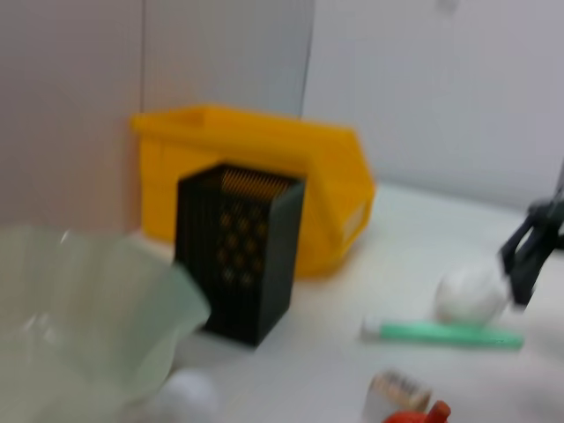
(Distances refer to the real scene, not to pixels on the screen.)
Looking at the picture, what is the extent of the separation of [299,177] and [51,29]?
0.224 m

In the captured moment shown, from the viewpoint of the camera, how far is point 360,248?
1.904ft

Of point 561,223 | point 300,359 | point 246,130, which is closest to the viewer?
point 561,223

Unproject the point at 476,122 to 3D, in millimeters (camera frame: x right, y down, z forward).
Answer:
(296, -135, 799)

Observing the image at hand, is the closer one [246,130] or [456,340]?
[456,340]

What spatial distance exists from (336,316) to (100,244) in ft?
0.630

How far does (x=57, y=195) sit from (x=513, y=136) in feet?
2.066

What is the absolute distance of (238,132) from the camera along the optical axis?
0.604m

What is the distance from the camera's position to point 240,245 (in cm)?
36.2

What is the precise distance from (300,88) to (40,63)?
1.677 feet

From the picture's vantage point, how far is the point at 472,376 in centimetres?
37.8

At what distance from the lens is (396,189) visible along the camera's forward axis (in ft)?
2.693

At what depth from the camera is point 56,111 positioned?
17.41 inches

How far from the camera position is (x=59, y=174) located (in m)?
0.459

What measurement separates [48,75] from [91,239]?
141mm

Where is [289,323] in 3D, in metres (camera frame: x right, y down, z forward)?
(0.010, 0.086, 0.419)

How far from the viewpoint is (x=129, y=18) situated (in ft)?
1.615

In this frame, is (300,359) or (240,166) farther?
(240,166)

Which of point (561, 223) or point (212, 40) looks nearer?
point (561, 223)

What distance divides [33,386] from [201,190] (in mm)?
156

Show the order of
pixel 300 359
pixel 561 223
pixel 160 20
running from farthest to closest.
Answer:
1. pixel 160 20
2. pixel 300 359
3. pixel 561 223

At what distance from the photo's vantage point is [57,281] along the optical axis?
37.9 cm

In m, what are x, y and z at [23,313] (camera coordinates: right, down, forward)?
(-0.174, 0.068, 0.373)
